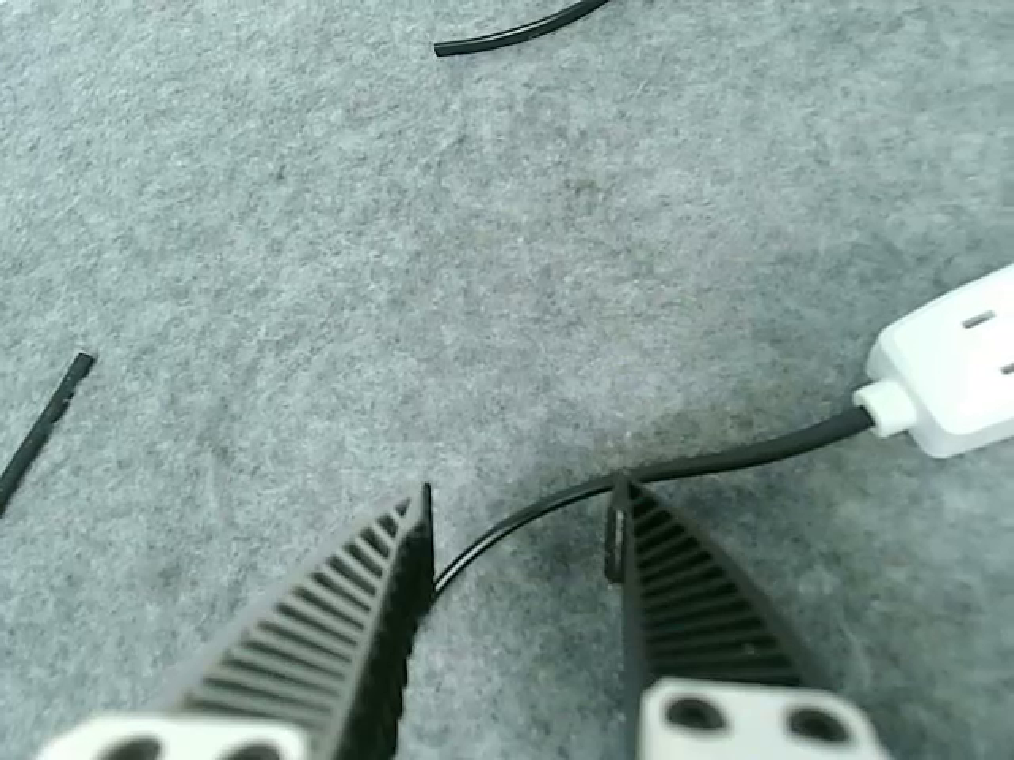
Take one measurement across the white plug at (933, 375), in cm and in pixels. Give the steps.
True size ≈ 3.2 cm
Edges: (933, 301), (933, 455)
Size in the image = 455 - 301 = 154 px
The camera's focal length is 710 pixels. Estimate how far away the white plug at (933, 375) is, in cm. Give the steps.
Depth = focal length × true size / size in the image = 710 × 3.2 / 154 = 14.8 cm
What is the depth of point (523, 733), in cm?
15.4
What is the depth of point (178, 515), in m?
0.20
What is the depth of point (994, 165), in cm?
18.0
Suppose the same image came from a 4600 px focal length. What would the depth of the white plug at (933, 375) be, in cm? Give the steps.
Depth = focal length × true size / size in the image = 4600 × 3.2 / 154 = 95.6 cm
